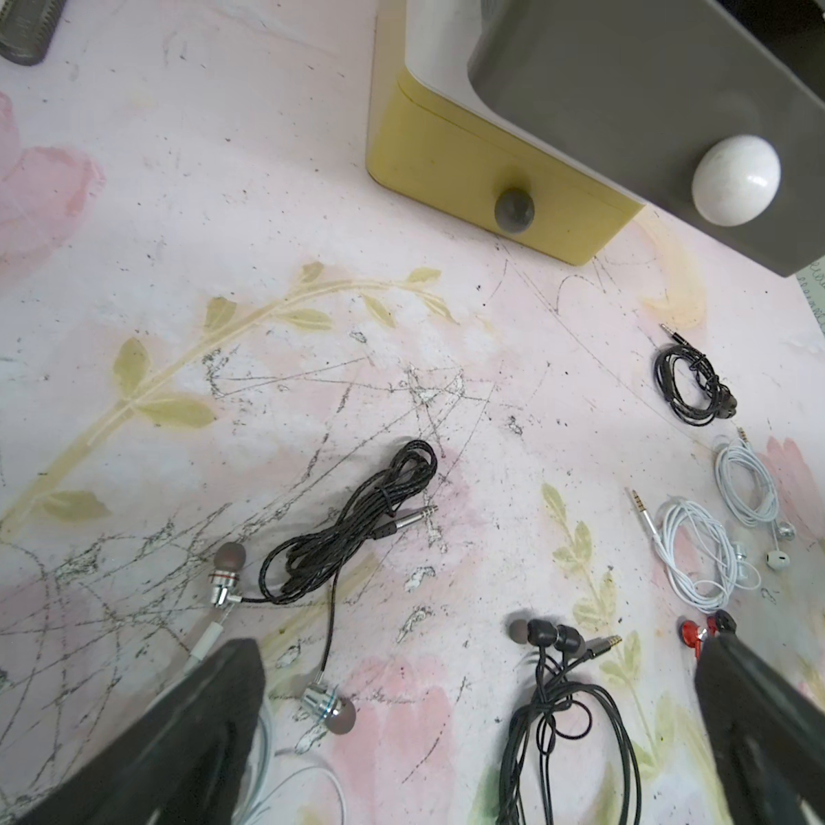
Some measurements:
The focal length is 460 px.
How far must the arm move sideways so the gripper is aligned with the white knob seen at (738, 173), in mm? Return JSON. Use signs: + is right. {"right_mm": 92}
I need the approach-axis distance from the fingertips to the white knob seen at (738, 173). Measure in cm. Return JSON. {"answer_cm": 11.9}
